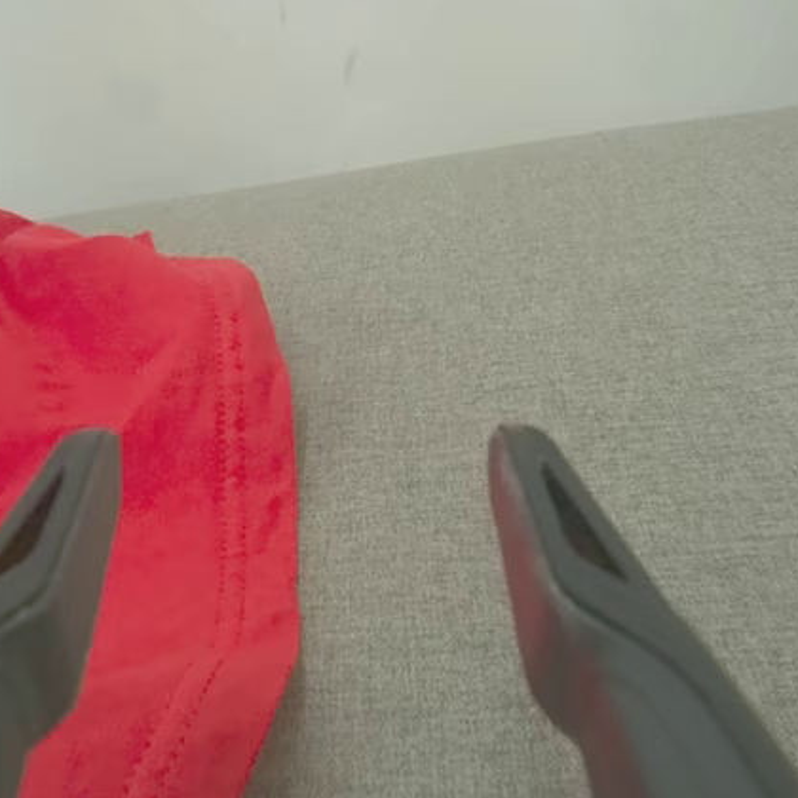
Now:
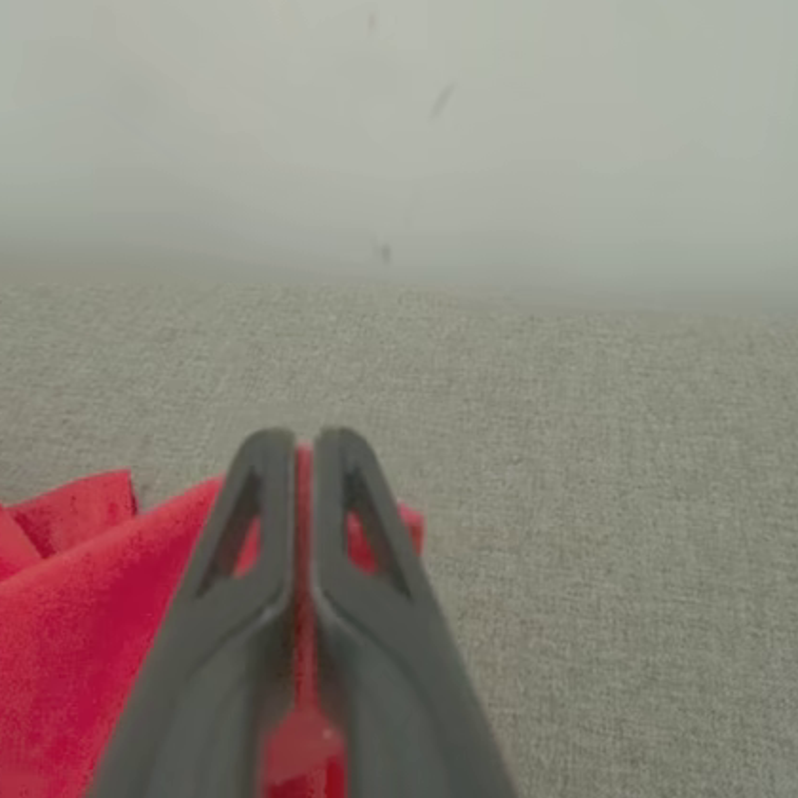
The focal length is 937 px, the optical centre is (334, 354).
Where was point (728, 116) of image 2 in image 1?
[729, 4]
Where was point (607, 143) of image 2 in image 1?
[639, 52]
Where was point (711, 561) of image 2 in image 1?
[782, 180]
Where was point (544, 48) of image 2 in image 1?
out of view
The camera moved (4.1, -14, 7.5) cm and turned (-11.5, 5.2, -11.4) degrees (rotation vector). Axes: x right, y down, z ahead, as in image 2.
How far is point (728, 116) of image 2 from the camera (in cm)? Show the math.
Match in image 1: (729, 4)
Lens distortion: small
Corrected for the turn = (729, 4) rotated by (11.5, -5.2, 11.4) degrees = (746, -125)
Disparity in y = -125 - 116 = -241 px
Pixels from centre = -125 - 354 = -479 px
Depth = (focal length · move down - pixels from centre · move ahead) / disparity = (937 · (-14) - (-479) · 7.5) / (-241) = (-13118 - (-3592.5)) / (-241) = -9525.5 / (-241) = 39.5 cm
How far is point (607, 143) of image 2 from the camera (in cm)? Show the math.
Match in image 1: (639, 52)
Lens distortion: small
Corrected for the turn = (639, 52) rotated by (11.5, -5.2, 11.4) degrees = (644, -95)
Disparity in y = -95 - 143 = -238 px
Pixels from centre = -95 - 354 = -449 px
Depth = (focal length · move down - pixels from centre · move ahead) / disparity = (937 · (-14) - (-449) · 7.5) / (-238) = (-13118 - (-3367.5)) / (-238) = -9750.5 / (-238) = 41.0 cm
